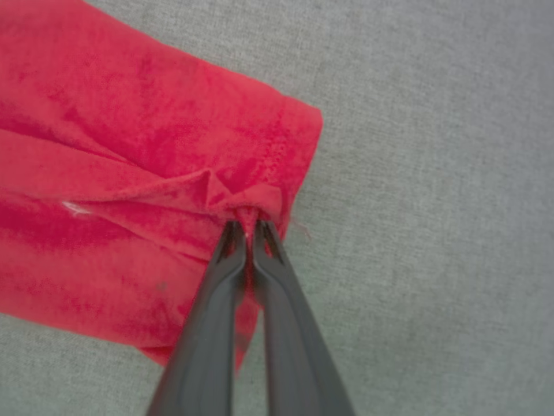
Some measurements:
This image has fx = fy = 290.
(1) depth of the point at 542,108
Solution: 16.7 centimetres.
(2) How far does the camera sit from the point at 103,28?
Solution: 10.9 centimetres.
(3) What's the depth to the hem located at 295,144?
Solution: 12.2 centimetres.
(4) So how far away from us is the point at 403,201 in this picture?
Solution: 14.1 centimetres.
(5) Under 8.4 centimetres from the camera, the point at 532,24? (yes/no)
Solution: No.
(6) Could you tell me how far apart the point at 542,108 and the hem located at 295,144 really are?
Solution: 15.2 centimetres.
